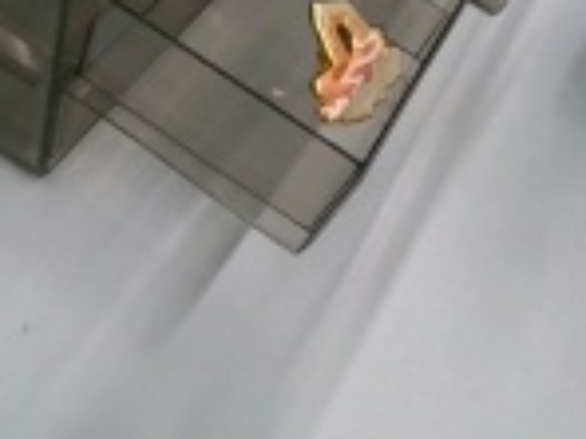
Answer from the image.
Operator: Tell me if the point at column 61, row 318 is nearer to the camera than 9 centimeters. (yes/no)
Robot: No
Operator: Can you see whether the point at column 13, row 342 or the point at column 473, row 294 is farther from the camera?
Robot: The point at column 473, row 294
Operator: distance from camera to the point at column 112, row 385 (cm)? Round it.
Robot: 20 centimeters
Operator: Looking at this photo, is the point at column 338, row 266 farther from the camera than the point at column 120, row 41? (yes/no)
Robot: Yes
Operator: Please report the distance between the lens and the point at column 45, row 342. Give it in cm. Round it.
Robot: 20 centimeters
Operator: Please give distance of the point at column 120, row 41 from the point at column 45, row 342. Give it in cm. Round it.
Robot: 7 centimeters
